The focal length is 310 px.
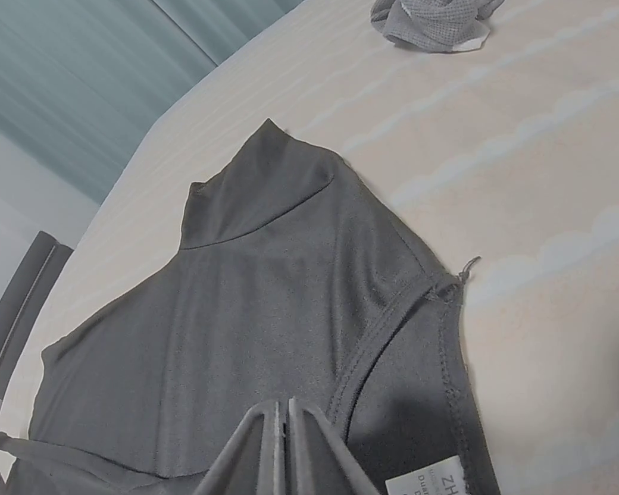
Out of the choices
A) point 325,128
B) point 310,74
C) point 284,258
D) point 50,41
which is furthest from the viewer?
point 50,41

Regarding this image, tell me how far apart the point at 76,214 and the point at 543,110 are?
8.994 ft

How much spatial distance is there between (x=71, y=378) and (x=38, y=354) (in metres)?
0.341

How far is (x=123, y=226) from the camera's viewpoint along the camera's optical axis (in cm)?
54.4

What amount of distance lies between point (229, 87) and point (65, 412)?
719 millimetres

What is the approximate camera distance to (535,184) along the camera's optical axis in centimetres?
13.9

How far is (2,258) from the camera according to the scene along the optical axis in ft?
5.125

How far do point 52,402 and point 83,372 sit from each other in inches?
4.27

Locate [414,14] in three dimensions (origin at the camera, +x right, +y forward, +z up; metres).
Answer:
(0.098, 0.229, 0.205)

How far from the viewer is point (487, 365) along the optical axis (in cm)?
11.3

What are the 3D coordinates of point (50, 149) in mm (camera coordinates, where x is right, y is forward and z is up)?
(-1910, 1757, 742)

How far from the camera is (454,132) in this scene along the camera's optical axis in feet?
0.617

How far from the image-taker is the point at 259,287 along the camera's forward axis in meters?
0.206

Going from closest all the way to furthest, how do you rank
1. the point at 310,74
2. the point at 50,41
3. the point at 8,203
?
the point at 310,74, the point at 50,41, the point at 8,203

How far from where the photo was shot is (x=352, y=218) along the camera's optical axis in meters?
0.183

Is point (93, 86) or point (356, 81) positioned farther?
point (93, 86)

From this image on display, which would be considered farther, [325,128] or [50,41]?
[50,41]

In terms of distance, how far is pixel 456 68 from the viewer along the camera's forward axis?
22.2 cm

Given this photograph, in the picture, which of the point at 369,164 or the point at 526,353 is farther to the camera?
the point at 369,164

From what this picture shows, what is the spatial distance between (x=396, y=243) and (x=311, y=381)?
3.22 inches

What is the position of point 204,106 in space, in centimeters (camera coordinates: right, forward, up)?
(-26.3, 71.7, 36.1)

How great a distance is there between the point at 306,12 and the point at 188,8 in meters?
0.799

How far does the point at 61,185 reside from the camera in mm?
1960
